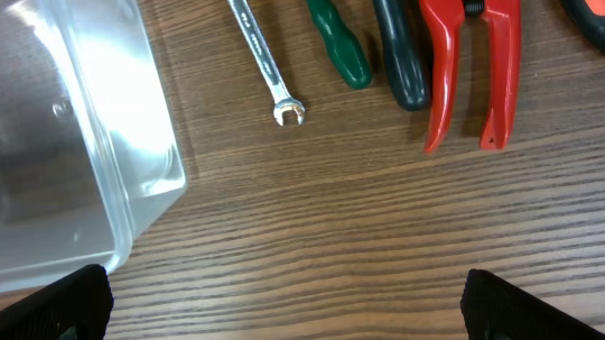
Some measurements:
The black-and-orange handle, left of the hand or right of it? right
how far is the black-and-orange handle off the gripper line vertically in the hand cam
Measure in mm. up: 62 mm
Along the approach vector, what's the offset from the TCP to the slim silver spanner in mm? about 156 mm
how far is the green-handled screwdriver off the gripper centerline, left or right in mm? right: 25 mm
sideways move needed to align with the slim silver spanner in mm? left: 19 mm
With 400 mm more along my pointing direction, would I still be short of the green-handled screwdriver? no
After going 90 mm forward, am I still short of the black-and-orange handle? yes
